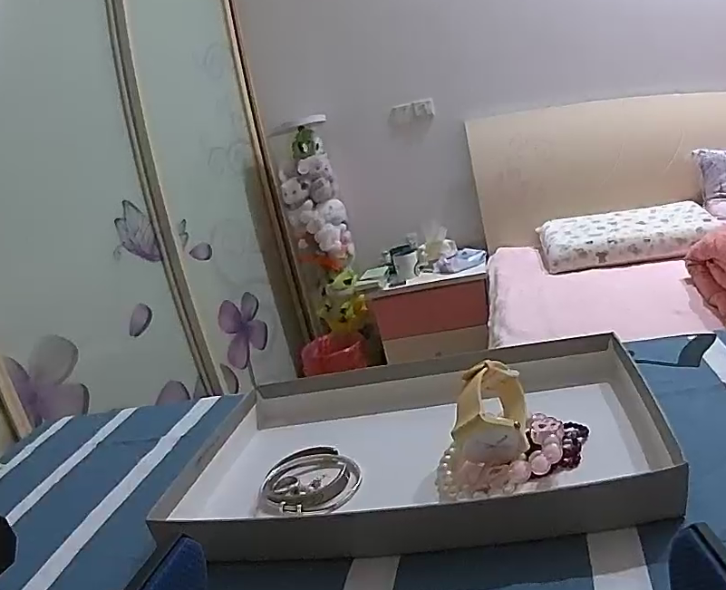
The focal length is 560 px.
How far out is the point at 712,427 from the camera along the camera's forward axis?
31.7 cm

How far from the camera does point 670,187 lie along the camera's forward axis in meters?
2.025

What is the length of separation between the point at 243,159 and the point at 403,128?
688 mm

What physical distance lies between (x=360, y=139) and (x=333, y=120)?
0.483 ft

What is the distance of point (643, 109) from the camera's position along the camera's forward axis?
6.568ft

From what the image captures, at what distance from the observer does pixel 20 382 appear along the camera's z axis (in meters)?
1.074

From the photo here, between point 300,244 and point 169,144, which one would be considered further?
point 300,244

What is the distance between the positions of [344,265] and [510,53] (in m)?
1.142

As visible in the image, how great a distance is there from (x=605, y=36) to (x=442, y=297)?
4.292 ft

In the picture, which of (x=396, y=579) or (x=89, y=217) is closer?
(x=396, y=579)

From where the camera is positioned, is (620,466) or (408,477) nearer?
(620,466)

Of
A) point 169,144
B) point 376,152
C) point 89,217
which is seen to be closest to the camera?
point 89,217

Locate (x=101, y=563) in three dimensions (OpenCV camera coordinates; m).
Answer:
(-0.199, 0.186, 0.345)

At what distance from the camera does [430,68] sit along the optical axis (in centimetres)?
222.8

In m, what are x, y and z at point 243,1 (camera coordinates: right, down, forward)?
(-0.589, -1.376, 2.320)

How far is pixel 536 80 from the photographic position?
213.6 centimetres

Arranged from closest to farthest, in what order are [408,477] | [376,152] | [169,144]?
[408,477]
[169,144]
[376,152]

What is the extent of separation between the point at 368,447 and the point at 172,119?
67.72 inches

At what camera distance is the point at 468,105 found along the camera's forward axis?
2.234 meters

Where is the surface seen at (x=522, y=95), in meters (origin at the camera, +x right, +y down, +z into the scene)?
(0.633, -0.847, 2.167)

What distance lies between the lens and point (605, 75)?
205.6 cm

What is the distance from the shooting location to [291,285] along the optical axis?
8.440 ft

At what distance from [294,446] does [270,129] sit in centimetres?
220.9
